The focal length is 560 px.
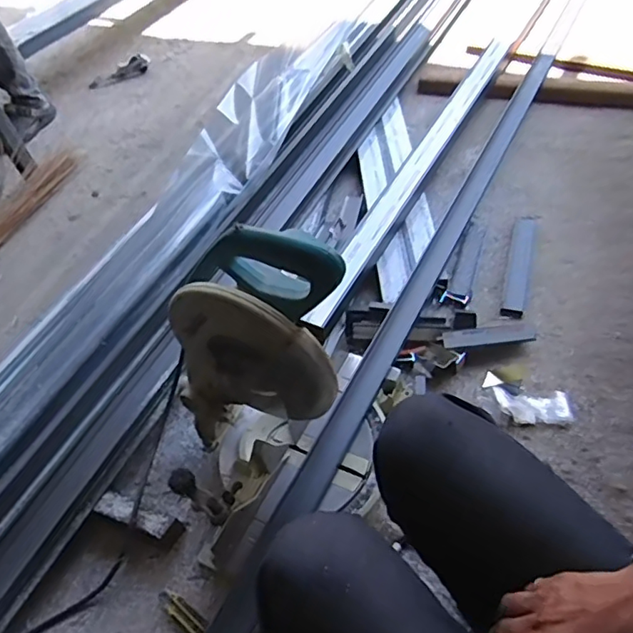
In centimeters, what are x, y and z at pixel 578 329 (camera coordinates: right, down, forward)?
(55.0, 2.7, 117.5)

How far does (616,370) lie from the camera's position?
1096mm

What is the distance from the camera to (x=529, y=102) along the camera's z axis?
165.9 cm

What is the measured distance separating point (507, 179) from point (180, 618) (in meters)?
1.25

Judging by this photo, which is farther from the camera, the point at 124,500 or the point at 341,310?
the point at 341,310

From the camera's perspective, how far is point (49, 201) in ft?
5.55

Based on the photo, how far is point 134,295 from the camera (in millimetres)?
1282

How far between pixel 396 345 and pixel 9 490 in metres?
0.78

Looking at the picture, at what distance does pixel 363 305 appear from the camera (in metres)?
1.23

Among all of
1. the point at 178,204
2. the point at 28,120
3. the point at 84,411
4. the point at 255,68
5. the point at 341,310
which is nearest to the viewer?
the point at 84,411

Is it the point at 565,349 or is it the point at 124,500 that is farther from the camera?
the point at 565,349

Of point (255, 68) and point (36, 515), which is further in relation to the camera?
point (255, 68)

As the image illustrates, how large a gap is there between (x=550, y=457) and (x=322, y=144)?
1100 millimetres

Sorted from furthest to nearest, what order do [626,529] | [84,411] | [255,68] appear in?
[255,68] > [84,411] > [626,529]

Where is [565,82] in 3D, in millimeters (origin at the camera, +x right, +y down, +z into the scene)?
(755, -709, 1712)

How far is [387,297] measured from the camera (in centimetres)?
124.3

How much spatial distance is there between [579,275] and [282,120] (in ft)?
2.89

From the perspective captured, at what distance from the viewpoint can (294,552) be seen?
46.8 cm

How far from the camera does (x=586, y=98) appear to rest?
1.66 metres

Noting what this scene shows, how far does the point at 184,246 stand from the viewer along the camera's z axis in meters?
1.37

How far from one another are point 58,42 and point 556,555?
2.67 meters

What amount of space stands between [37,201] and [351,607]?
5.288 ft

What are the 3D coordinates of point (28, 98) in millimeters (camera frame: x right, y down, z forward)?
(-970, -734, 1930)
